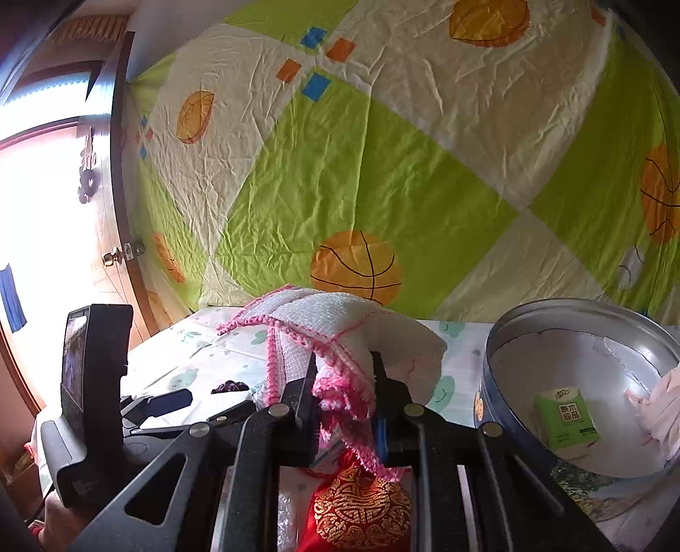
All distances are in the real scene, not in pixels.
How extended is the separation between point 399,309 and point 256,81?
1.531ft

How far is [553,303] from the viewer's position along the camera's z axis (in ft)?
0.842

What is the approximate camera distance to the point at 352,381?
0.080 meters

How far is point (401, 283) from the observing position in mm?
388

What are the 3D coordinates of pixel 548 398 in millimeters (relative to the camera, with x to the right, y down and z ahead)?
(179, 93, 161)

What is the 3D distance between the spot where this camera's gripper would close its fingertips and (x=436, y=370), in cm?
5.4

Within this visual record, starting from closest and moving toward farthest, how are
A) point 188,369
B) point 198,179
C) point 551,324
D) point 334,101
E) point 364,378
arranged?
1. point 364,378
2. point 551,324
3. point 334,101
4. point 188,369
5. point 198,179

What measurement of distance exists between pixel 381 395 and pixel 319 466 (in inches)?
5.86

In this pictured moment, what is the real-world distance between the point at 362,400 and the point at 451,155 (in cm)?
30.8

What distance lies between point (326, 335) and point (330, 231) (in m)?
0.303

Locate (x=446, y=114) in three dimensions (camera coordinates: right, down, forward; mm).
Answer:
(129, -221, 250)

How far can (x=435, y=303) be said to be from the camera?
1.286 feet

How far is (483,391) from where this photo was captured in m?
0.185

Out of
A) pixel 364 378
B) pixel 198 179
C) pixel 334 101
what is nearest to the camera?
pixel 364 378

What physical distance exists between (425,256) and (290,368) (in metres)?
0.277

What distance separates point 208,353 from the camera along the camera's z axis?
1.311 ft

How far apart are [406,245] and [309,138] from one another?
210mm

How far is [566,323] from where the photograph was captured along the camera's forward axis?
257 mm

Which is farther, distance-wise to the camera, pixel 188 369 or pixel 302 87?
pixel 188 369

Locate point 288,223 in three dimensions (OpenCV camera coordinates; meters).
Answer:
(-0.086, -0.109, 0.401)

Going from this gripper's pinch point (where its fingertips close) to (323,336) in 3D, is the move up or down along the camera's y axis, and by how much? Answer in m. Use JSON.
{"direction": "up", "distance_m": 0.020}

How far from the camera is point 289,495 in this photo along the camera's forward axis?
14.3 cm

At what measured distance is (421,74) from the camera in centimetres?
23.6

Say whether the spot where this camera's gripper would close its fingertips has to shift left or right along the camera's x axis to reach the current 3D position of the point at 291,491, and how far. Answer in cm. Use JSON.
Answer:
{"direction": "left", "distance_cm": 3.9}

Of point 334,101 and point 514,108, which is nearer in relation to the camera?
point 514,108

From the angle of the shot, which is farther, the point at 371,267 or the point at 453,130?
the point at 371,267

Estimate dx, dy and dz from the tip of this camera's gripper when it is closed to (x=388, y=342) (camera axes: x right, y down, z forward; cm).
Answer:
(2.1, -1.2, -0.4)
